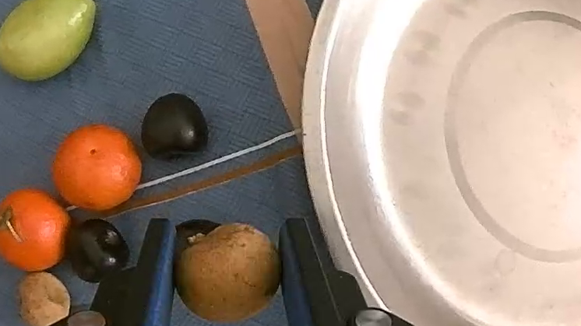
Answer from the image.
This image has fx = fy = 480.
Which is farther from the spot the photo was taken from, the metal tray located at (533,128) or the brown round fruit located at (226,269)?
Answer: The metal tray.
